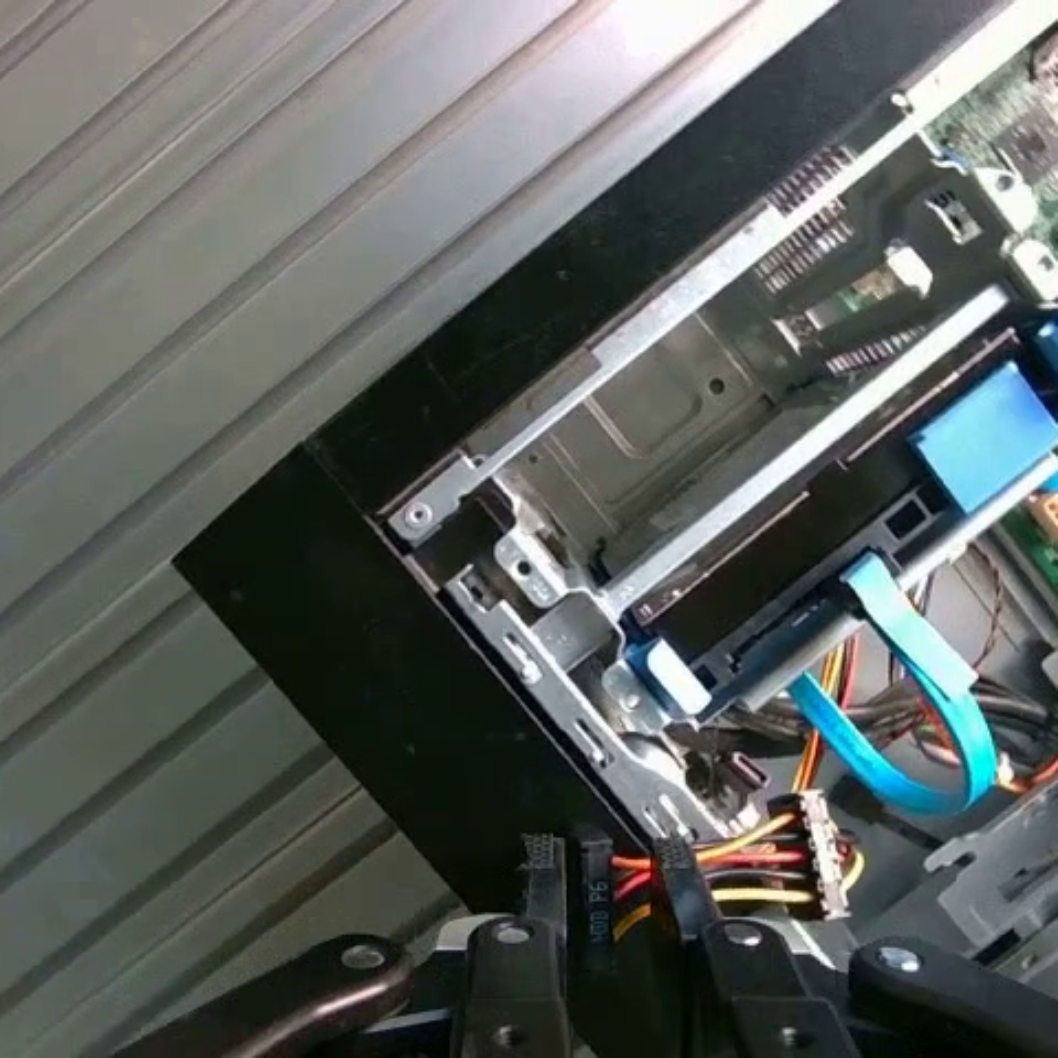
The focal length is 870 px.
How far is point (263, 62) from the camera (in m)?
0.325
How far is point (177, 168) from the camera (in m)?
0.328
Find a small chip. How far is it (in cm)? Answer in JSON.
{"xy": [1032, 144], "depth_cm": 30.8}
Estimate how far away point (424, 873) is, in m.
0.353
